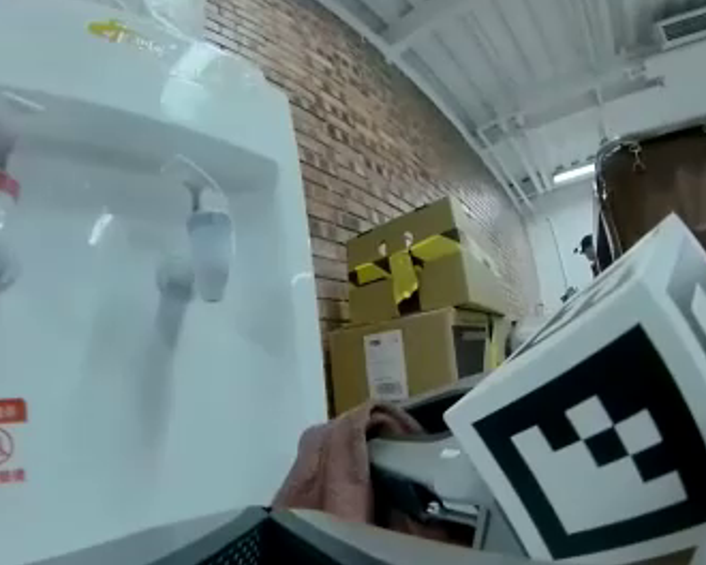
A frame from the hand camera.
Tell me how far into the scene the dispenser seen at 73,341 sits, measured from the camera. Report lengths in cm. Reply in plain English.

The distance between the lens and the dispenser seen at 73,341 is 12.3 centimeters.

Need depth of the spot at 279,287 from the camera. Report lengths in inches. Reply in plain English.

From where the picture was taken, the spot at 279,287 is about 8.7 inches away.

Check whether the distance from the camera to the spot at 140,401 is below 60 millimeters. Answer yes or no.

No.

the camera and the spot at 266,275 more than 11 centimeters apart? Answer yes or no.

Yes.

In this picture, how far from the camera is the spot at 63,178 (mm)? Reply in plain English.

The camera sees the spot at 63,178 at a depth of 140 millimeters.

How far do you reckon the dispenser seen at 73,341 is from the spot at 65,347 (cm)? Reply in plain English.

distance from the dispenser seen at 73,341 to the spot at 65,347 is roughly 0.6 centimeters

